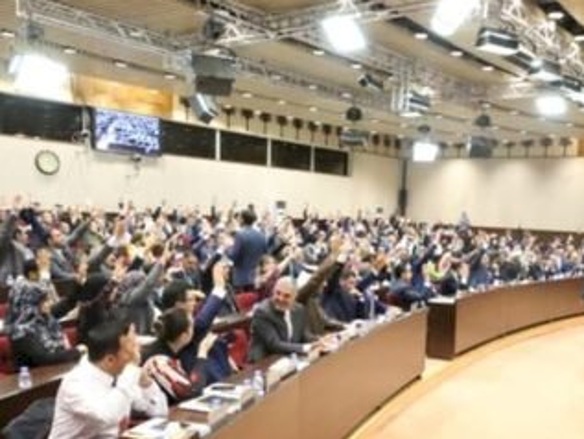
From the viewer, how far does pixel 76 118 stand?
49.5 ft

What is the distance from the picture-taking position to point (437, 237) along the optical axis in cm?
1349

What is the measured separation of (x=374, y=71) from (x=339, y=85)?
2.53 m

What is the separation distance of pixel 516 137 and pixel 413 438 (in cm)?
1755

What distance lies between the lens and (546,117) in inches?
590

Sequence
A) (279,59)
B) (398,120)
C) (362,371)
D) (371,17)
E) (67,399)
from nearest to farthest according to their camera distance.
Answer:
(67,399)
(362,371)
(371,17)
(279,59)
(398,120)

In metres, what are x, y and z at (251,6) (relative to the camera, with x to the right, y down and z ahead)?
(-0.44, -2.71, 8.05)

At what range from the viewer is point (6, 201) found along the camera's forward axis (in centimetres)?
1395

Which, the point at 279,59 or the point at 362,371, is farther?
the point at 279,59

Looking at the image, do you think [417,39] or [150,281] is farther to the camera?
[417,39]

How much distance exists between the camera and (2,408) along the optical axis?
3314 millimetres

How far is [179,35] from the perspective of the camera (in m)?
9.83

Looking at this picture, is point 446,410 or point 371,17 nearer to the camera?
point 446,410

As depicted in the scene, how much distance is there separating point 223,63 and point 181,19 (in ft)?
2.54

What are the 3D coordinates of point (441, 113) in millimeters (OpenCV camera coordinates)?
(3872, -2719, 15009)

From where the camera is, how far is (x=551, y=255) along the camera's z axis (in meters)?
11.6

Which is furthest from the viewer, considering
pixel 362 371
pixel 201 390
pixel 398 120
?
pixel 398 120

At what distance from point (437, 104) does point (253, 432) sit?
11.8m

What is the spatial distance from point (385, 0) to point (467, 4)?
142 cm

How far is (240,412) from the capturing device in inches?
117

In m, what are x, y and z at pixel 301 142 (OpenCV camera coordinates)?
(0.45, -2.55, 20.56)

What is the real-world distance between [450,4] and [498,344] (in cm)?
464

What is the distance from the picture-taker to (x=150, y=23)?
9.20 meters
